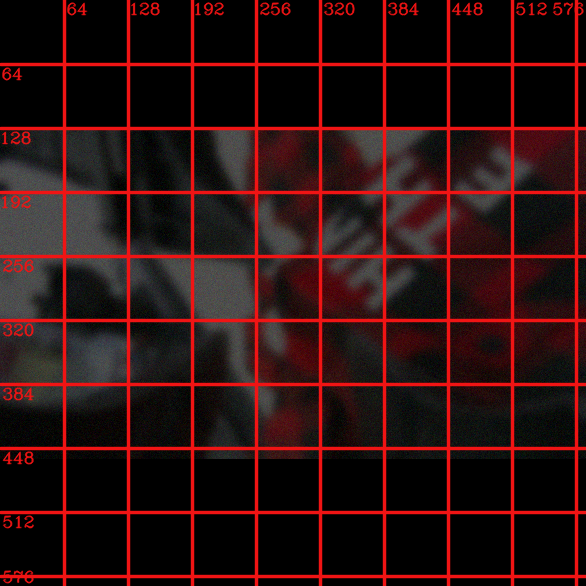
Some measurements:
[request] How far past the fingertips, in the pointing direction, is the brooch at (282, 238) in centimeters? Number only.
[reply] 7.8
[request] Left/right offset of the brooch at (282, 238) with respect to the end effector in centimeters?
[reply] left by 0.3
